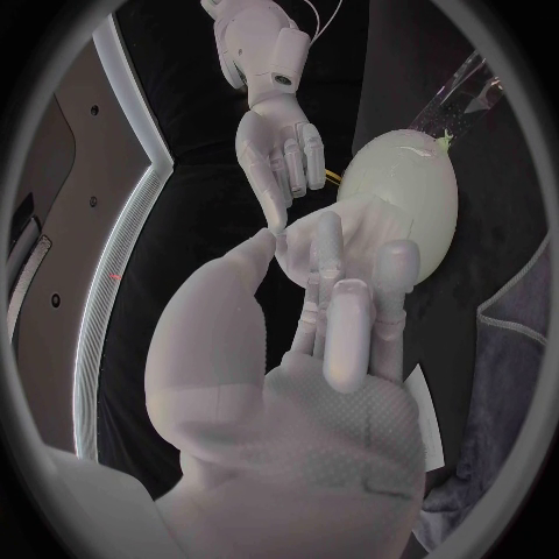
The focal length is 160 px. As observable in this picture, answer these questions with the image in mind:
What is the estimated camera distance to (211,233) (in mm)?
892

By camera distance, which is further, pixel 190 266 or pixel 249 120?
pixel 190 266

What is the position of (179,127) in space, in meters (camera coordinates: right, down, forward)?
(-0.971, -1.167, 1.057)

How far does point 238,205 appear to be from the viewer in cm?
94.8

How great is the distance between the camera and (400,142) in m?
0.11

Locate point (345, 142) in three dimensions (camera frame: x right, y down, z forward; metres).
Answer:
(0.465, -0.813, 0.951)

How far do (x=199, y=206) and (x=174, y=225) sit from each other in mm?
222

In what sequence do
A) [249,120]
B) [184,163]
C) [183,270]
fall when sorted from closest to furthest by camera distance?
[249,120]
[183,270]
[184,163]

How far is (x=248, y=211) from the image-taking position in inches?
36.06

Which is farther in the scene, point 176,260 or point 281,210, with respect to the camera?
point 176,260

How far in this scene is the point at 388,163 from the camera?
11.2 centimetres

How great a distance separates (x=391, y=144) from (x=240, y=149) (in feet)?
0.48

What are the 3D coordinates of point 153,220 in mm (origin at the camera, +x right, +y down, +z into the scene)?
(-1084, -404, 1044)

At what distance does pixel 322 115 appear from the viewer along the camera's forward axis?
86.8 centimetres

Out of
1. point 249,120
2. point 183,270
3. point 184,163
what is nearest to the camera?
point 249,120

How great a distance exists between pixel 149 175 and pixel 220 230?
1051 millimetres

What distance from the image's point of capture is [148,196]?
1.07 metres

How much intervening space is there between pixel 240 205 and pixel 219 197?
0.20 metres

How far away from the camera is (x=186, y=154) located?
127.2 centimetres

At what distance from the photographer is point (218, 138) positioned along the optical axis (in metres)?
1.10

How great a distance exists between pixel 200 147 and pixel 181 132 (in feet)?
0.87

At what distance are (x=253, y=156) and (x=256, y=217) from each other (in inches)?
31.53
